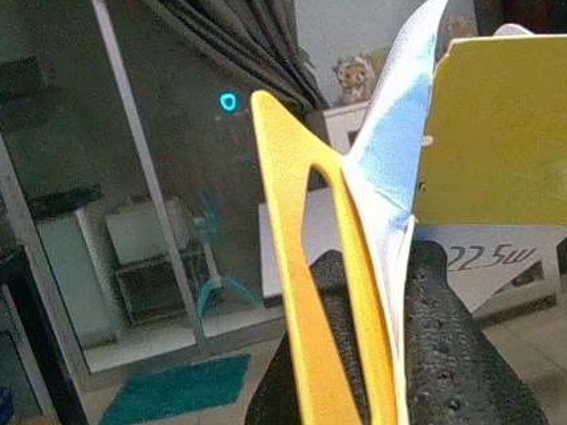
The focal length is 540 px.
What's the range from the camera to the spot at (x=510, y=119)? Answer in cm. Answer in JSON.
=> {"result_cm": 9.8}
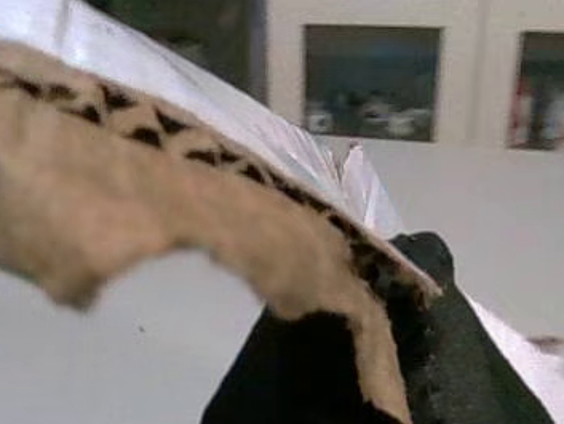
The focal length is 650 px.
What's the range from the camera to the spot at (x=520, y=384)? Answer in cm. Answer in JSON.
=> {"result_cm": 6.7}
